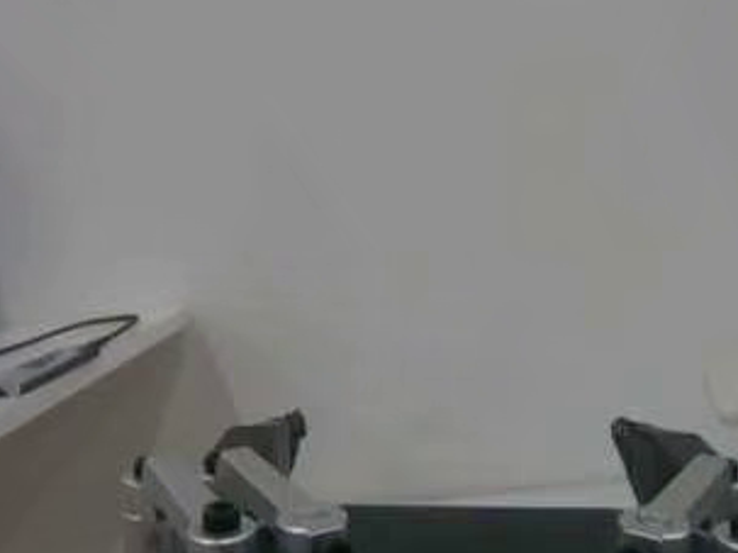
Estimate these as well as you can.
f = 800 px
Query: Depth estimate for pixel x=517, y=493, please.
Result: 71.1 cm
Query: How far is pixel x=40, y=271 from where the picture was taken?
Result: 79.0 cm
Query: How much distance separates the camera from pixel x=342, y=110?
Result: 69.8 cm
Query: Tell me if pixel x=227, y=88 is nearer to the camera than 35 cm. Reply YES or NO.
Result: NO
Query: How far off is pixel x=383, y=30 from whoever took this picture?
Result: 67.9 cm
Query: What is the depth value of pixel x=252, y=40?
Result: 70.6 cm
